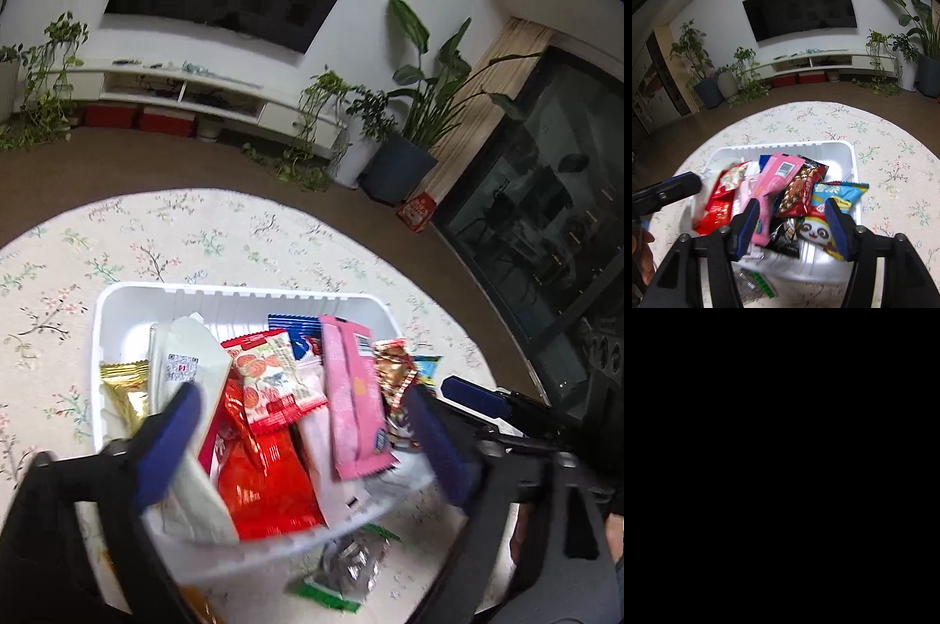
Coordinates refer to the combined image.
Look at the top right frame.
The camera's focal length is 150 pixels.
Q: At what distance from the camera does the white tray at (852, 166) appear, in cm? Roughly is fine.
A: 17 cm
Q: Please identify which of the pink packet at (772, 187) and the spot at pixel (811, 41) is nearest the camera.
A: the pink packet at (772, 187)
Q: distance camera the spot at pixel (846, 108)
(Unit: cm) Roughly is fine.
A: 33 cm
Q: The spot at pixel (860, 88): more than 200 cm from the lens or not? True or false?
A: false
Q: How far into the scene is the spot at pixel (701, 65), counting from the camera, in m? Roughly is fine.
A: 1.58 m
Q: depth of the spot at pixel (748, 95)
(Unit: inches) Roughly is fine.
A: 70 in
